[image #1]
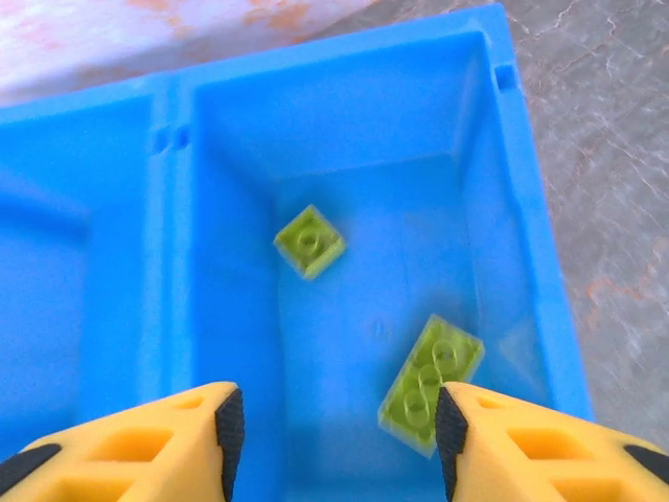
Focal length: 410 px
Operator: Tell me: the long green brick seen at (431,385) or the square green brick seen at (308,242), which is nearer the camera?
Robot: long green brick
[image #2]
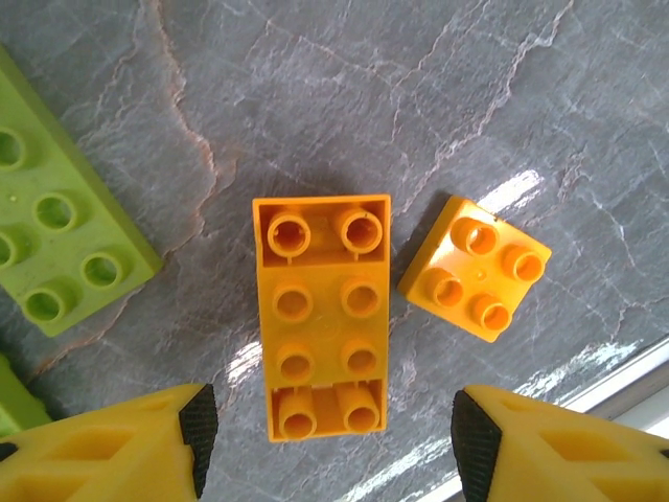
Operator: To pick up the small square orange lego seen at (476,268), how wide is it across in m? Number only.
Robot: 0.033
